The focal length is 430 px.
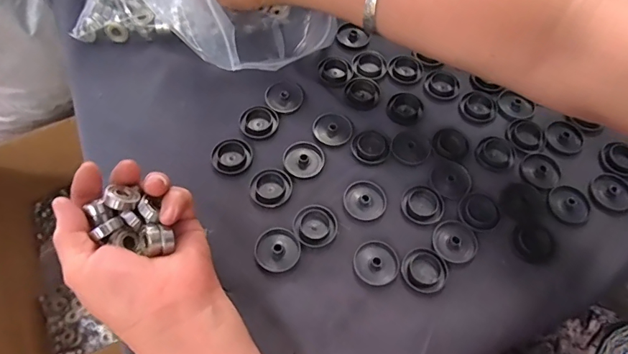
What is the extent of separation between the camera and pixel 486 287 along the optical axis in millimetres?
316

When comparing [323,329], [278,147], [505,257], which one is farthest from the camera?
[278,147]

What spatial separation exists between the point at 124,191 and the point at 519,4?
26.9 cm

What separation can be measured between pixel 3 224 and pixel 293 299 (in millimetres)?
621

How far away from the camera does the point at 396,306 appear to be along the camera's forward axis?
30.6 cm

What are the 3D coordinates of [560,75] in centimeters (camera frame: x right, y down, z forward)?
(14.7, -6.0, 25.8)

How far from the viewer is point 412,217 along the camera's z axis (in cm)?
34.1

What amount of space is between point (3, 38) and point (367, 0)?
489 mm

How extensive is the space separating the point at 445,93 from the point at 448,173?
8.6 centimetres

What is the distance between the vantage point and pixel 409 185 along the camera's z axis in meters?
0.353

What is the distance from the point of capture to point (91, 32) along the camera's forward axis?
40.8cm

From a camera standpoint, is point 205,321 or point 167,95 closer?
point 205,321

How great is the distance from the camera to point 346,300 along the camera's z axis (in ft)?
1.012

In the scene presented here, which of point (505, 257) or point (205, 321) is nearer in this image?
point (205, 321)

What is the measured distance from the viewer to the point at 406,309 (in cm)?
30.5

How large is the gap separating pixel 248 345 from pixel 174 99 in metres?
0.227

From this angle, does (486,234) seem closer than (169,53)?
Yes

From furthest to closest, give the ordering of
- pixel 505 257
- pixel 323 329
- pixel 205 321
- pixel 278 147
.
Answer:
pixel 278 147
pixel 505 257
pixel 323 329
pixel 205 321

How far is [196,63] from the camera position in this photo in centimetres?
39.7

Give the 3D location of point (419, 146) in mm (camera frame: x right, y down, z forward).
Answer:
(90, -26, 371)

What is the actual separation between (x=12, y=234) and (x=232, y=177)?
57.5cm

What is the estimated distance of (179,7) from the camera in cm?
39.5

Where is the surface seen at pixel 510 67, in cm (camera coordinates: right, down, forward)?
(12.6, -7.0, 27.9)
